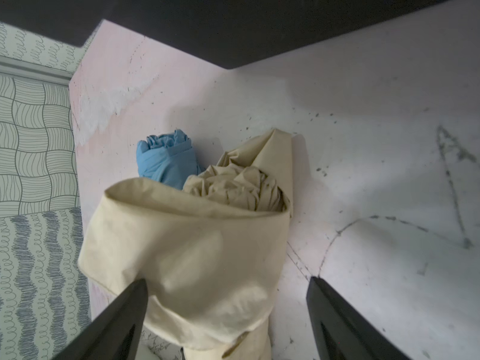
The cloth at 166,160 is on the left or the right of the end effector? Answer in JSON.
Answer:
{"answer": "left"}
Going 20 centimetres along the direction the fingers point: short of the cloth at 166,160 still? Answer in JSON.
Answer:
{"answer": false}
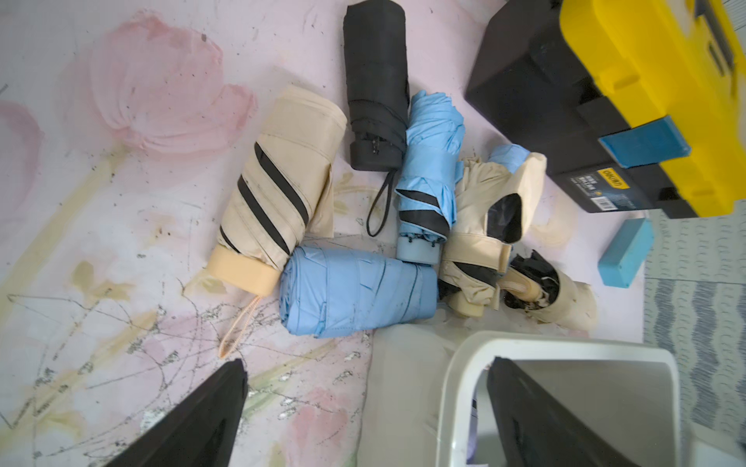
The yellow-lidded black toolbox at 607,83 is on the left or the right of the end effector? Answer in JSON.
Answer:
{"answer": "right"}
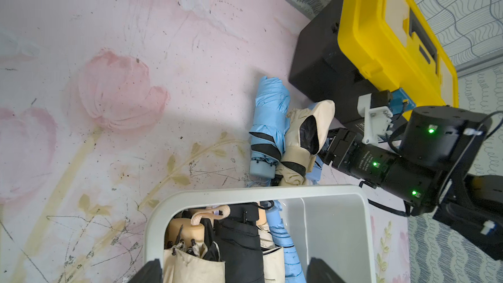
The storage box at 325,213 is on the left or the right of the end effector? Answer in JSON.
Answer:
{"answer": "right"}
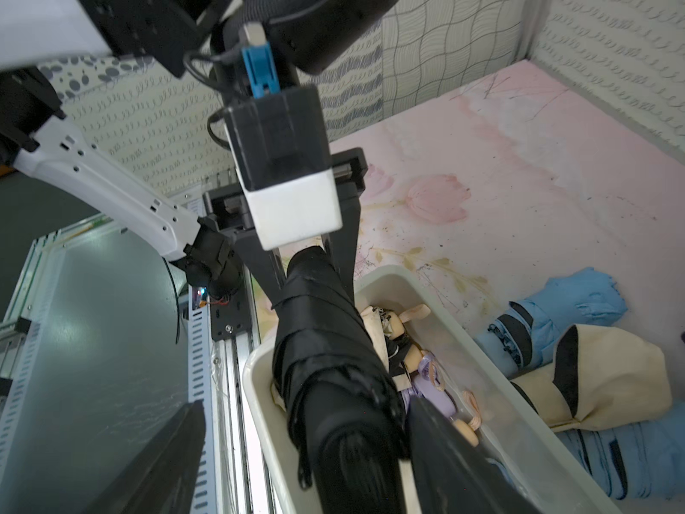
The white rounded plastic storage box at 555,484 is on the left or the right of the end effector? Answer in JSON.
Answer:
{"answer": "right"}
